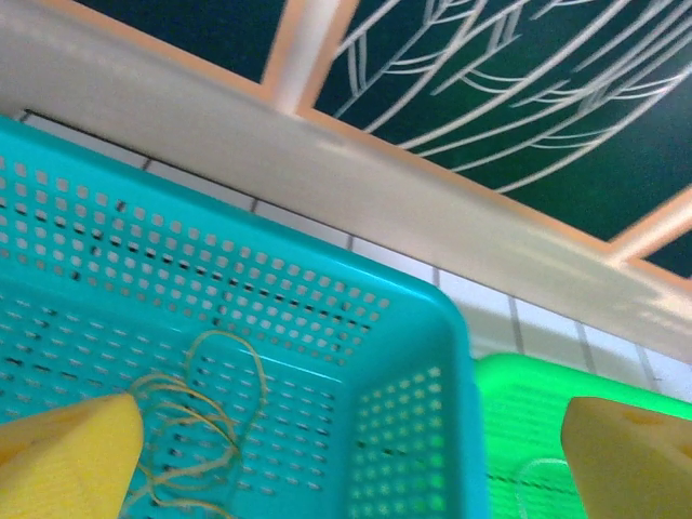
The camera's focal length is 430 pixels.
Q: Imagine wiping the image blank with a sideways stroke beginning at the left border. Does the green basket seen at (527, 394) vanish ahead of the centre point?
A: No
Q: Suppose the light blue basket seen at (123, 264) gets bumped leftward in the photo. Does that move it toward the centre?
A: No
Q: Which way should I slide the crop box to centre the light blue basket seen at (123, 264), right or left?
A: Left
